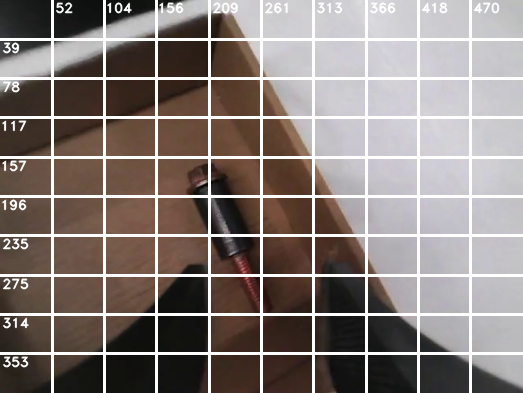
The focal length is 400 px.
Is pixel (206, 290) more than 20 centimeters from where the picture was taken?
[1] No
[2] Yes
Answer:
1
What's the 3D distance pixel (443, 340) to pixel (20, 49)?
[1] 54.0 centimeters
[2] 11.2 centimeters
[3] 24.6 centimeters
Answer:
3
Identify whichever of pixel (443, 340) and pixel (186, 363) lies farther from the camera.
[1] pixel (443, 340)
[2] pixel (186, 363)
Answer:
1
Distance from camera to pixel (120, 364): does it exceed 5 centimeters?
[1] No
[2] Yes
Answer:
2
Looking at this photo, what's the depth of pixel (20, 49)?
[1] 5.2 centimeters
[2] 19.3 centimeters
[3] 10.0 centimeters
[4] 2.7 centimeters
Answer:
2
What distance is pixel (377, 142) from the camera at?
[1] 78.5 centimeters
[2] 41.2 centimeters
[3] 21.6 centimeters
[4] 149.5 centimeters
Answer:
3
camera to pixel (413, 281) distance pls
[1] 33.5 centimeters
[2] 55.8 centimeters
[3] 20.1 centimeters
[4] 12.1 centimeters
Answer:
3
